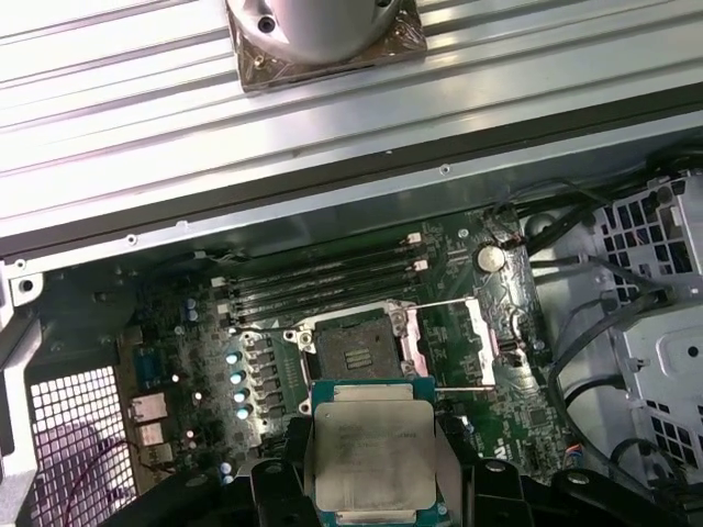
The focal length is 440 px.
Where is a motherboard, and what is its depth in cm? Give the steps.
Position in the image: (227, 348)
Opposite edges: (131, 406), (544, 340)
Apparent size = sqrt((544 - 131)^2 + (406 - 340)^2) = 418 px
True size ≈ 30.1 cm
Depth = focal length * true size / apparent size = 440 * 30.1 / 418 = 31.7 cm
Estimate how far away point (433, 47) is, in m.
0.369
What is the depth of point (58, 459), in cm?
22.8
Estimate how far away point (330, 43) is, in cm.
33.8
